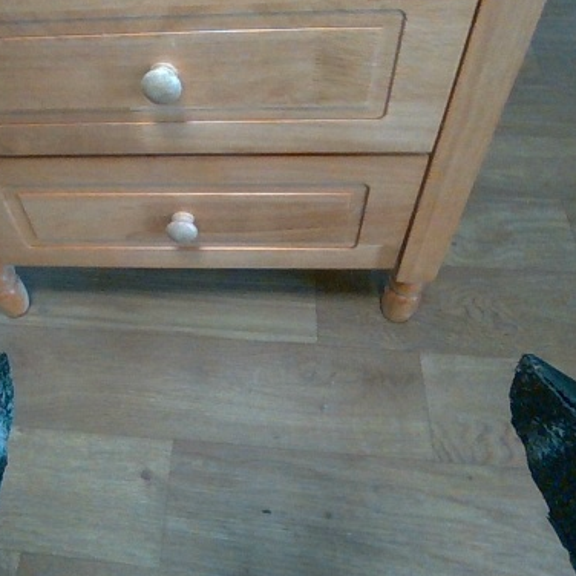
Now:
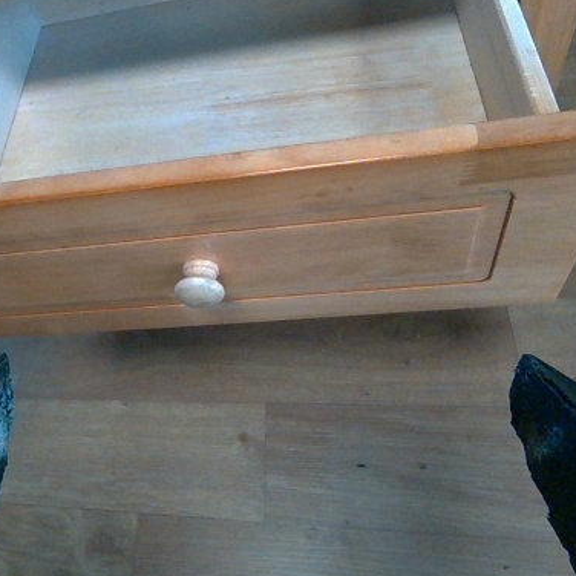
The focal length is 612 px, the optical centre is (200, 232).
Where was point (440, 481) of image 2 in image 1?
[344, 532]
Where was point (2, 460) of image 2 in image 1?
on the gripper
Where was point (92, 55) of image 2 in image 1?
hidden
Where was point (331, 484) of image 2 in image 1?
[234, 530]
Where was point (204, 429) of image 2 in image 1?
[105, 463]
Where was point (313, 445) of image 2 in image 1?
[218, 486]
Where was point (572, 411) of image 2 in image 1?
on the gripper
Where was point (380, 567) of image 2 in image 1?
out of view
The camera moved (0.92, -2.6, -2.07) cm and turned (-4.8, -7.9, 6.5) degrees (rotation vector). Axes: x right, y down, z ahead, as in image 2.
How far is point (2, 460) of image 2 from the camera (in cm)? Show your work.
Match in image 1: it moves with the camera, so can't triangulate
Depth: about 9.5 cm
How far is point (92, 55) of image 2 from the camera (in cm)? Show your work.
Match in image 1: hidden, so can't triangulate
Depth: about 49.6 cm
